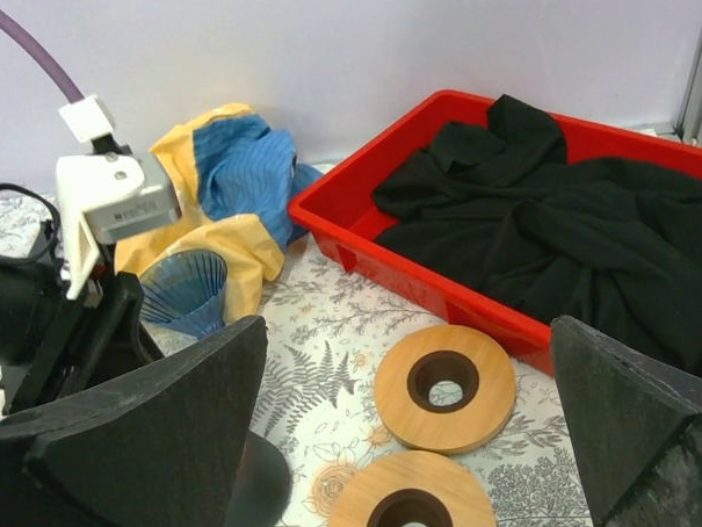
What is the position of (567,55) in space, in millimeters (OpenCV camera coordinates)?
(278, -268, 615)

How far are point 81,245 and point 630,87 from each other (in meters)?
0.668

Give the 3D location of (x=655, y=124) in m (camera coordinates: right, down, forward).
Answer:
(0.428, -0.196, 0.660)

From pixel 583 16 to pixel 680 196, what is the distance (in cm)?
28.8

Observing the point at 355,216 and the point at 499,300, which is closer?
the point at 499,300

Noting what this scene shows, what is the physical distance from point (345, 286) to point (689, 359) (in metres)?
0.337

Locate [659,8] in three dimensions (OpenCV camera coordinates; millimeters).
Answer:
(370, -306, 560)

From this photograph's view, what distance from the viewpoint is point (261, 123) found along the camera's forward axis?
2.138 ft

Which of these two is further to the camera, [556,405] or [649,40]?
[649,40]

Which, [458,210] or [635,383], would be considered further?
[458,210]

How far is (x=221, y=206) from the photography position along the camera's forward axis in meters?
0.645

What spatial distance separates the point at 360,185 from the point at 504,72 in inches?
9.89

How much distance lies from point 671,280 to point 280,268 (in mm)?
383

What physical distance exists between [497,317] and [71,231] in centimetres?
28.7

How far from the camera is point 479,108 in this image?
62.2cm

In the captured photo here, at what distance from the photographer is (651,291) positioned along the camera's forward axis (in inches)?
14.57

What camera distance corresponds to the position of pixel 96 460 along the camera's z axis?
0.245ft

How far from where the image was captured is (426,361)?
1.421 feet

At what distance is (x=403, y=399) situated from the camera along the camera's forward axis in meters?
0.412

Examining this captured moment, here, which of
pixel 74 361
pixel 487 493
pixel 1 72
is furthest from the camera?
pixel 1 72

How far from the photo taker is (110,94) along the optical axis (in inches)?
29.33

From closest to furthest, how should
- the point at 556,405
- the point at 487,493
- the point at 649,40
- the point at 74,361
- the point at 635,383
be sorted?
the point at 635,383 < the point at 74,361 < the point at 487,493 < the point at 556,405 < the point at 649,40

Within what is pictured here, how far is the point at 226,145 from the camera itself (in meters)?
0.623
